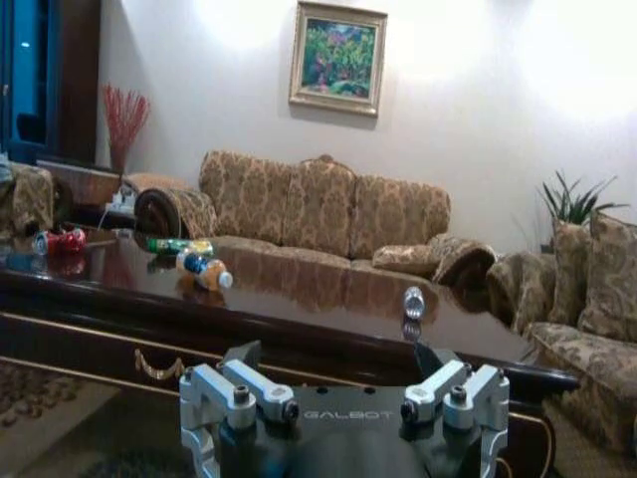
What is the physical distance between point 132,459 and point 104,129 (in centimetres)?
270.8

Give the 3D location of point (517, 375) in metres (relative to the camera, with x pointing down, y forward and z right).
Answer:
(0.233, 0.752, 0.458)

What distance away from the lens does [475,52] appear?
2.720 meters

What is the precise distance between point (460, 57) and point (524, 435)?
258.1 centimetres

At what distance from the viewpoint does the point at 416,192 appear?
100.20 inches

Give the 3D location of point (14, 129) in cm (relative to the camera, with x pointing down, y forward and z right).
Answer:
(-69.4, 261.9, -250.7)

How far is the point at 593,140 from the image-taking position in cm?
268.6

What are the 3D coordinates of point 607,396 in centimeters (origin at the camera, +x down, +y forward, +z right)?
(37.5, 104.6, 93.2)

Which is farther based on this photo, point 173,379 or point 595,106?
point 595,106

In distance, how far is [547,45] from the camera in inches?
104.90

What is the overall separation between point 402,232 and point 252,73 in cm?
169.1

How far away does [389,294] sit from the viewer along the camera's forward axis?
121.6 centimetres

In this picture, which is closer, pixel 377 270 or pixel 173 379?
pixel 173 379

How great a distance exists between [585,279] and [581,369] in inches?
19.31

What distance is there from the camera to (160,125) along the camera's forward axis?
294.9 centimetres

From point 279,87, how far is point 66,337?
2.386 meters

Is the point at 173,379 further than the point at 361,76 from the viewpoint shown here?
No

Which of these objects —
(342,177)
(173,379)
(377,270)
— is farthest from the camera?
(342,177)

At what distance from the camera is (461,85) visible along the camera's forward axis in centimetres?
275.2

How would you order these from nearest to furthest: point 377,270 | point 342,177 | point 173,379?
point 173,379 < point 377,270 < point 342,177

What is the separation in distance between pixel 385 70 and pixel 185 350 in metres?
2.541

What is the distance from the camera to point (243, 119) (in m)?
2.913

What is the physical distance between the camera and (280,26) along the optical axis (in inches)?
111.47
